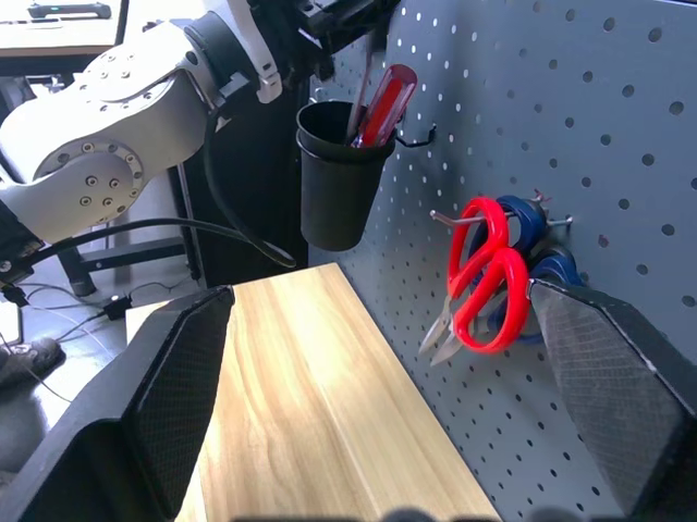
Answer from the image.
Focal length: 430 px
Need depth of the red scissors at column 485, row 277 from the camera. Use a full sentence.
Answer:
From where the picture was taken, the red scissors at column 485, row 277 is about 244 mm away.
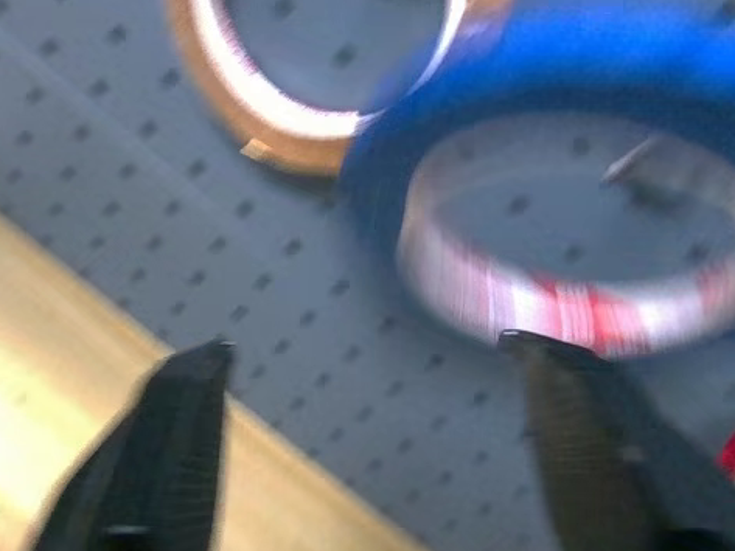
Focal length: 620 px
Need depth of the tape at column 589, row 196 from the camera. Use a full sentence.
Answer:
From where the picture was taken, the tape at column 589, row 196 is about 196 mm away.
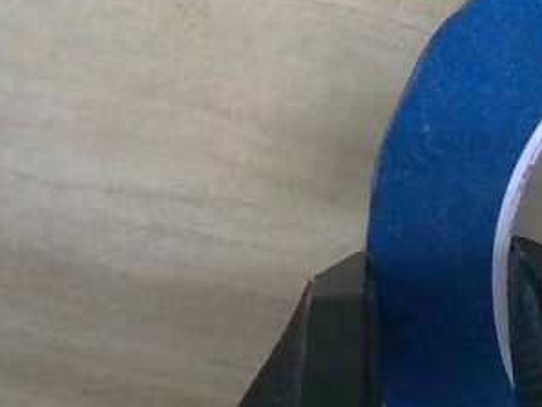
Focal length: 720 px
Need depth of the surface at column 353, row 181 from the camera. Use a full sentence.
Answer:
From where the picture was taken, the surface at column 353, row 181 is about 115 mm away.
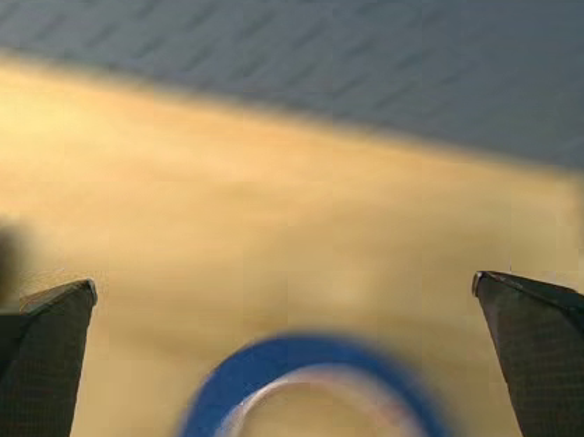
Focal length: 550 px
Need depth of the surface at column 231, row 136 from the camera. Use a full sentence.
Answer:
From where the picture was taken, the surface at column 231, row 136 is about 291 mm away.
